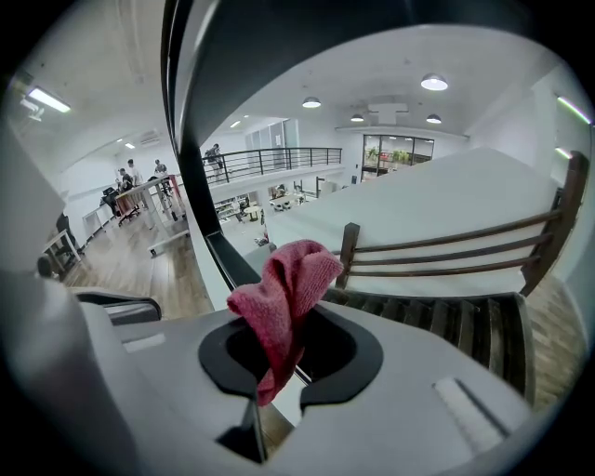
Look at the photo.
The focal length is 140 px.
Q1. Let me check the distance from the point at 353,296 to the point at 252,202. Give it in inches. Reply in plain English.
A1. The segment joining the point at 353,296 and the point at 252,202 has a length of 312.2 inches.

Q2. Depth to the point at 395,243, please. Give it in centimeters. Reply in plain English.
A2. The point at 395,243 lies at roughly 122.1 centimeters from the camera.

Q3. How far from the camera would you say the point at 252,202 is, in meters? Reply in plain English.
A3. The point at 252,202 appears at a camera distance of 8.322 meters.

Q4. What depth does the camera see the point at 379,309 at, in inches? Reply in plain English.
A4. In this image, the depth of the point at 379,309 is roughly 49.9 inches.

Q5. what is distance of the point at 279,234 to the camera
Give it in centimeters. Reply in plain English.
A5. The estimated depth of the point at 279,234 from the camera is 295.2 centimeters.

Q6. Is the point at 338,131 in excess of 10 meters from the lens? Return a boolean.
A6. False

